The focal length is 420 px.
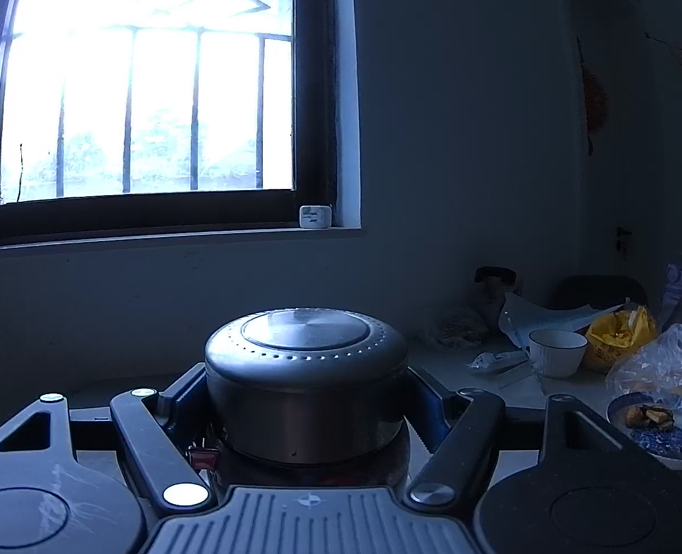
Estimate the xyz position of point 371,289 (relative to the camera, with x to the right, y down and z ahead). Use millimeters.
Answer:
(64, 26, 873)

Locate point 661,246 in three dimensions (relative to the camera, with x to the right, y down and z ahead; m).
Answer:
(1.599, -0.154, 1.615)

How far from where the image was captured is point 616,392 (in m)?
0.552

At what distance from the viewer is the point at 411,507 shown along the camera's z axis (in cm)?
6.2

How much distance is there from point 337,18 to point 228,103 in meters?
0.325

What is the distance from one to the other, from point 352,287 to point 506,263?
459 millimetres

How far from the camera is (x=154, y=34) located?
71.5 centimetres

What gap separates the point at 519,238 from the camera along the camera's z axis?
1051mm

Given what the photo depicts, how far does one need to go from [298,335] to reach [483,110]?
100.8 centimetres

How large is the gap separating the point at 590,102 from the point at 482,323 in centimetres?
98.0

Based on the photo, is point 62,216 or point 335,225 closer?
point 62,216

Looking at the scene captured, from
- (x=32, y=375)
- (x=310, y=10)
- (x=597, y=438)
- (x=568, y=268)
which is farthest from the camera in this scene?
(x=568, y=268)

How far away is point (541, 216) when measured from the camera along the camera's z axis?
1085 millimetres

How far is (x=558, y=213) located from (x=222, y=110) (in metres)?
0.971

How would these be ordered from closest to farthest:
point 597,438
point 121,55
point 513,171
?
point 597,438 → point 121,55 → point 513,171

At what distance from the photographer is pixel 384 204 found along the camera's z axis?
860 mm

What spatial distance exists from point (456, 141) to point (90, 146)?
807mm

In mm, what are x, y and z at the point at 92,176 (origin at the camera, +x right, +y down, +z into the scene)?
(-494, -202, 708)

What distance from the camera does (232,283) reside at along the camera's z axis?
734 mm

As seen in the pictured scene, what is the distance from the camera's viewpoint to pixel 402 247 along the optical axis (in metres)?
0.893

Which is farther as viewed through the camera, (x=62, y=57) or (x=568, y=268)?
(x=568, y=268)

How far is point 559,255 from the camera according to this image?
115.6cm
